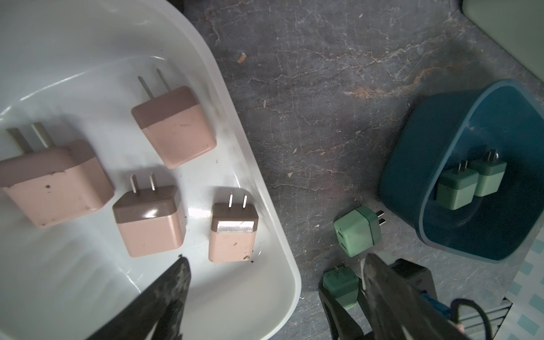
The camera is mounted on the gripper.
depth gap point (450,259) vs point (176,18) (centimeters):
24.8
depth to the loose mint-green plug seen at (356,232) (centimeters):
22.3
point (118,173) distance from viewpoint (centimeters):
15.3
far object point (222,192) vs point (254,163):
point (222,192)
